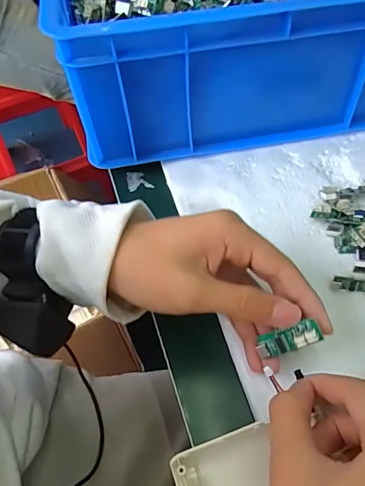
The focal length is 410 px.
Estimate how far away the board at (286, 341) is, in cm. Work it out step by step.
Opposite edges: (256, 350), (319, 327)
True size ~ 4.0 cm
Size in pixels = sqrt((319 - 256)**2 + (350 - 327)**2) = 67 px
Distance from the camera = focal length * true size / size in pixels = 410 * 4.0 / 67 = 24.5 cm
